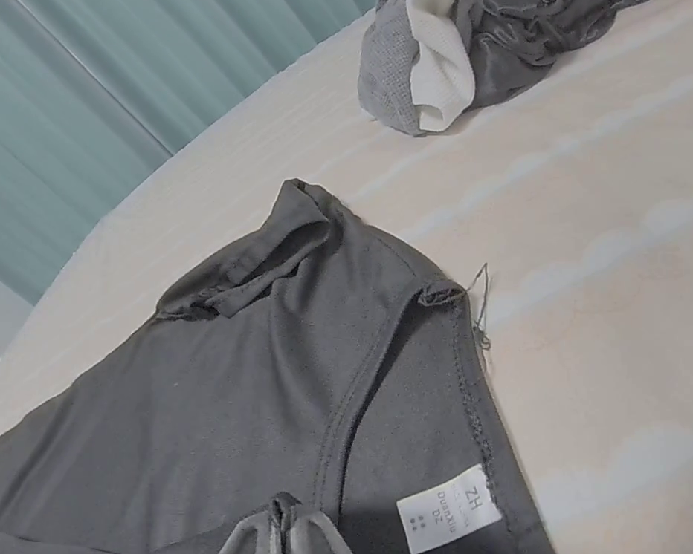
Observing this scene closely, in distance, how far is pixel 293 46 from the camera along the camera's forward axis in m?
1.38

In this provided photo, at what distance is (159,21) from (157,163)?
0.62 meters

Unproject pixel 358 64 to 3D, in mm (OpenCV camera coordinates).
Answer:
(27, -336, 583)

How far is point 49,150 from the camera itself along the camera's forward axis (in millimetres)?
1470

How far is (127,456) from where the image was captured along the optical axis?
207 mm

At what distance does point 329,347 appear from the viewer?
188 mm

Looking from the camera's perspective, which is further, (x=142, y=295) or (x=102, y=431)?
(x=142, y=295)

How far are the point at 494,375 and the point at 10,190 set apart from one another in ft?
7.74

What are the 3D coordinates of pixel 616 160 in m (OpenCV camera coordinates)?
(0.134, -0.058, 0.174)

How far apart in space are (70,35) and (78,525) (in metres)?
1.80

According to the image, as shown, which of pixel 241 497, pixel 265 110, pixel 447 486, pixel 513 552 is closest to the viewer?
pixel 513 552

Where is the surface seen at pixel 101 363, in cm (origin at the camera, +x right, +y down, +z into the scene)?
(-23.8, 8.3, 32.2)

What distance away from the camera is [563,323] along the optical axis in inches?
5.38

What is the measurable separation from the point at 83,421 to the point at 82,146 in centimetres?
173.0

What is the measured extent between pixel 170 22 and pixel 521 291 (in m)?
1.64

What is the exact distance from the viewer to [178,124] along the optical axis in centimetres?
151.2

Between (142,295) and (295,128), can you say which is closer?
(142,295)

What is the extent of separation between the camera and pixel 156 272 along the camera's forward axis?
1.435ft

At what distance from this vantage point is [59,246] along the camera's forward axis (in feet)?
6.00

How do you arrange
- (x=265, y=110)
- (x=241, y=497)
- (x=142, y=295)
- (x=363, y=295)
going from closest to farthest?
(x=241, y=497) → (x=363, y=295) → (x=142, y=295) → (x=265, y=110)

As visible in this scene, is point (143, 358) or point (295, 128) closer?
point (143, 358)

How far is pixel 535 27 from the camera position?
0.790 feet

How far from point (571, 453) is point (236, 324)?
0.20 metres
